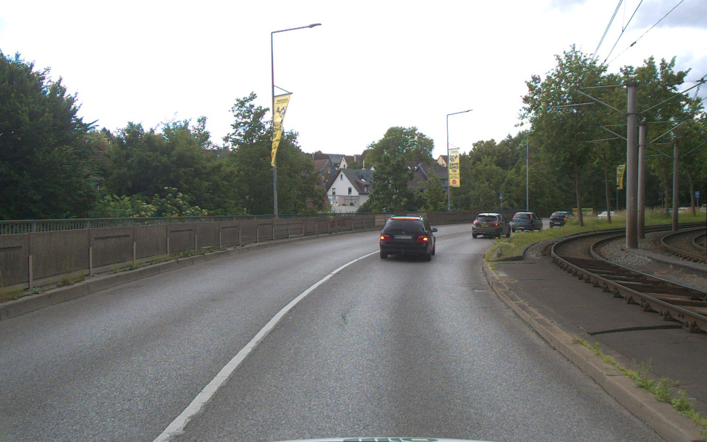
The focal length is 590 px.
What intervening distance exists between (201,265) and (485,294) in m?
8.21

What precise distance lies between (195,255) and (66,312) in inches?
330

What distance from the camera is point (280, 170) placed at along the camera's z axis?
38538 mm

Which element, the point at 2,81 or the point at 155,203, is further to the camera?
the point at 155,203

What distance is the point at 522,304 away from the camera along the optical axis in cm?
980

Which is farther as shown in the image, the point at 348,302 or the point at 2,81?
the point at 2,81

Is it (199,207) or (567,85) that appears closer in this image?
(199,207)

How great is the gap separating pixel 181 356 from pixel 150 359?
12.7 inches

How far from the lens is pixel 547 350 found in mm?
7011

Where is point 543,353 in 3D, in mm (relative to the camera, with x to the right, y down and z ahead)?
(2096, 1474, 6752)

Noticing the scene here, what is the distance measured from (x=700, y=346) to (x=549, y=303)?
3.54m

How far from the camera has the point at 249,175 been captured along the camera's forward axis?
40.4 metres

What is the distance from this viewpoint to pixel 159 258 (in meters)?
14.8

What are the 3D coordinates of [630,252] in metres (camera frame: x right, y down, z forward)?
(10.23, 1.26, 22.44)

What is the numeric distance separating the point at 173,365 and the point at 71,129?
78.2 ft

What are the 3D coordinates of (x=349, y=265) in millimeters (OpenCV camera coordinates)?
(-299, 1384, 17837)

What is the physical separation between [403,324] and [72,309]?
5082mm

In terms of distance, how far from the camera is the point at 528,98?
47013mm

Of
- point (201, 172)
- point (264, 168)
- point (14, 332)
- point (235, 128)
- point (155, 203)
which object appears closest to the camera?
point (14, 332)

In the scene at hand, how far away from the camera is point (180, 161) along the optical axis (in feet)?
104

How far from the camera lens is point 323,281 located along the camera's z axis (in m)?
13.7

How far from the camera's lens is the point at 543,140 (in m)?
44.6

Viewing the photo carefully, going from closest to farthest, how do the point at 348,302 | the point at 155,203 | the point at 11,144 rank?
the point at 348,302, the point at 11,144, the point at 155,203
